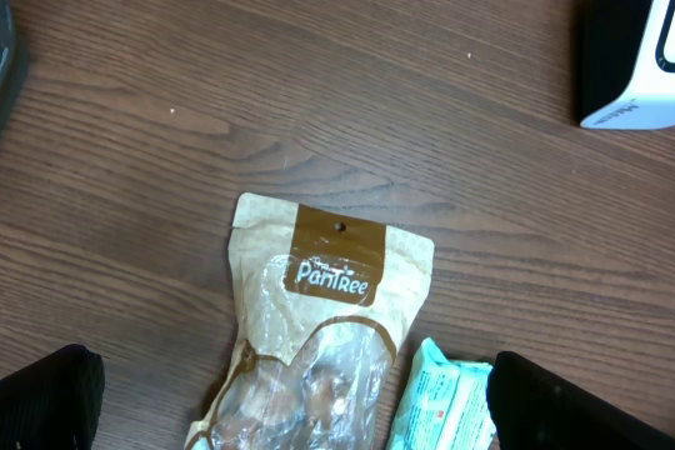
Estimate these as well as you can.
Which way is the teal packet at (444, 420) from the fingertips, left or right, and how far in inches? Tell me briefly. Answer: 4.3 in right, roughly.
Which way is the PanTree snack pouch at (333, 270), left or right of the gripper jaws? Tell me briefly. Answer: Should be right.
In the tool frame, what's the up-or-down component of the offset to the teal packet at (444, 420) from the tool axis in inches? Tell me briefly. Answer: Roughly 7.1 in down.
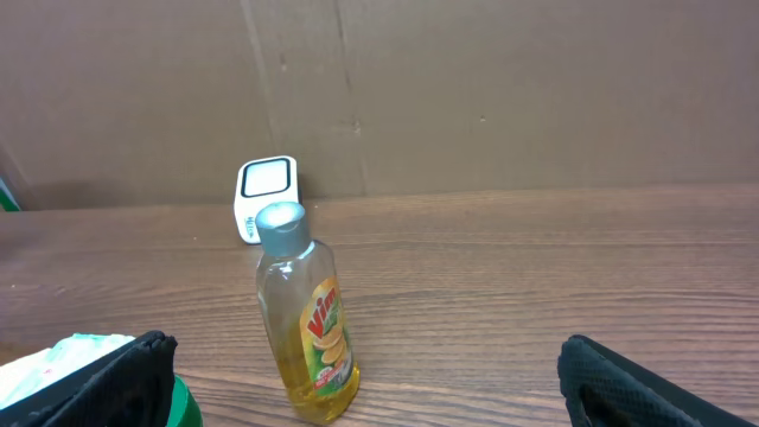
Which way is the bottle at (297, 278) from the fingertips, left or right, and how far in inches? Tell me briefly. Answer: 2.0 in left, roughly.
